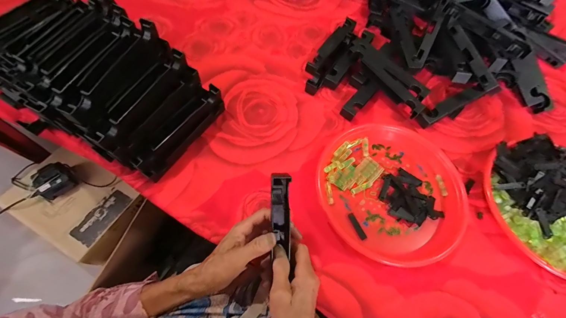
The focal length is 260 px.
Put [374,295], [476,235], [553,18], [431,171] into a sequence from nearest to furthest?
[374,295] < [476,235] < [431,171] < [553,18]

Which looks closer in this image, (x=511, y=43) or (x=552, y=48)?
(x=511, y=43)

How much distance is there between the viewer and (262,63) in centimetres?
60.9

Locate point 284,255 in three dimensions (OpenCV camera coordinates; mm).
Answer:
(2, 123, 338)

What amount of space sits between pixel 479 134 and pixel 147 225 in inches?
34.02

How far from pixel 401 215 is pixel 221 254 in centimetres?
30.3

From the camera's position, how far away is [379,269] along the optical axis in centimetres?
41.4

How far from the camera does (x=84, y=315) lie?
0.34m

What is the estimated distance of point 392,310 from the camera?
1.283ft

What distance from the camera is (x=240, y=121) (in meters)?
0.53

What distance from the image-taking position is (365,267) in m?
0.41

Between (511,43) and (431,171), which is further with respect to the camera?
(511,43)

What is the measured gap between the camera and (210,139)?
50.9cm

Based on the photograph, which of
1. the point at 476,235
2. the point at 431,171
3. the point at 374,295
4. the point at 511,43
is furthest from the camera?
the point at 511,43

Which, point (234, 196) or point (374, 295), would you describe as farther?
point (234, 196)

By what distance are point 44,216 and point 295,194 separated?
717mm

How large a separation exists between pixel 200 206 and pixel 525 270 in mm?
551

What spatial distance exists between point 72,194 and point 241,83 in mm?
585

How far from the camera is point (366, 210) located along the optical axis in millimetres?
457

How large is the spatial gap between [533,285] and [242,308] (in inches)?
18.28

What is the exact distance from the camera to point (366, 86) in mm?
563

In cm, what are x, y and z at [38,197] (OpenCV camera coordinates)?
(-65.9, 10.3, 71.2)

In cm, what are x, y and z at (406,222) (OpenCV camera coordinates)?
(21.0, 10.8, 44.8)
